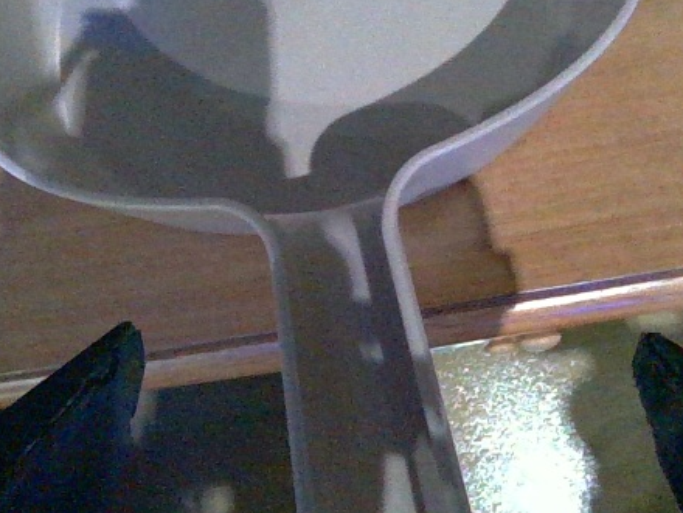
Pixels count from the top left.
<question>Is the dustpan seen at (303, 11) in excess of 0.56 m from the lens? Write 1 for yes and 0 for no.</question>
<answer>0</answer>
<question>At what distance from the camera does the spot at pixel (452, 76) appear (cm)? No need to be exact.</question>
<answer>22 cm, roughly.</answer>
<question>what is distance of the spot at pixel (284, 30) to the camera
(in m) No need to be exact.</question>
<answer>Approximately 0.23 m.</answer>
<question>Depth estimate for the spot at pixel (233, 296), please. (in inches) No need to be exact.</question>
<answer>8 in, roughly.</answer>
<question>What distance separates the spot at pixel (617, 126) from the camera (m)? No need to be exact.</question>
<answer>0.21 m or so.</answer>
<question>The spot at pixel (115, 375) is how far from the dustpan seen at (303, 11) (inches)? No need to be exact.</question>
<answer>The distance is about 7 in.</answer>
